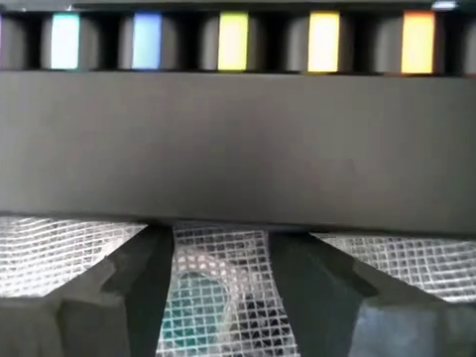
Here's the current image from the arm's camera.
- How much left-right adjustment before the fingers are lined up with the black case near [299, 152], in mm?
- 15 millimeters to the right, more or less.
